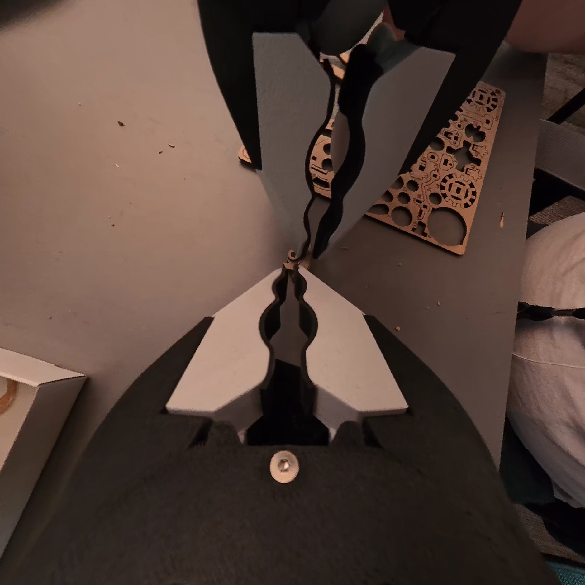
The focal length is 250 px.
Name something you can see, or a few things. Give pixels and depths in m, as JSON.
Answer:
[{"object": "white box", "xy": [32, 413], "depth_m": 0.114}, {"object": "laser-cut wooden sheet", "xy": [446, 186], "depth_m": 0.196}]

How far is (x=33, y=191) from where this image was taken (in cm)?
16.3

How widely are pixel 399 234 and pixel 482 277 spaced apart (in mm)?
70

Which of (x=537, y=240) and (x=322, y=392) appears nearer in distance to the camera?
(x=322, y=392)

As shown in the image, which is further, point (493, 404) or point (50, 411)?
point (493, 404)

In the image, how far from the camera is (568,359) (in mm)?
226

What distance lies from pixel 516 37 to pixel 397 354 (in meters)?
0.31

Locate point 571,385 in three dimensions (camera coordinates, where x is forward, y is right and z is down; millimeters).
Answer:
(223, 248, 83)

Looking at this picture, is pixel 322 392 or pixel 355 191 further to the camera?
pixel 355 191

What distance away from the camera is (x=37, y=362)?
13.9 cm

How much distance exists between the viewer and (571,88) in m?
1.25

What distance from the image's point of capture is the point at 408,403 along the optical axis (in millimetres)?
66

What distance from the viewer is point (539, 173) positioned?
1.192ft

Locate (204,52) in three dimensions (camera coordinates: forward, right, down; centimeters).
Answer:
(19.9, -6.9, -19.1)

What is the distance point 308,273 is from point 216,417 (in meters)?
0.08

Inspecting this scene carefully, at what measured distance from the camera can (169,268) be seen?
0.536 feet

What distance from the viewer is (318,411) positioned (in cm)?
7.2

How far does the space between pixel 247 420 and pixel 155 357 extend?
0.347 feet
